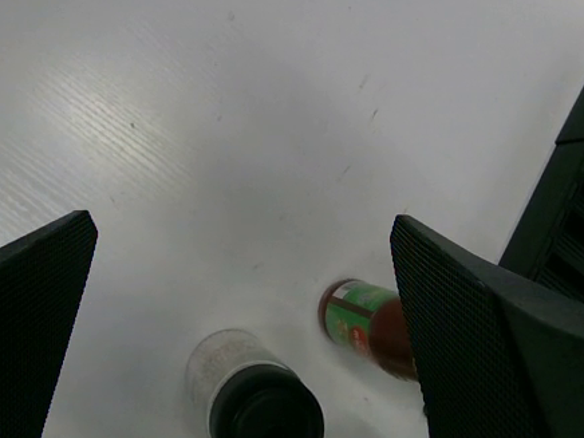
Operator: Check whether the black lid sits less than 0.3 m away from the jaw tips. (Y/N)
Robot: Y
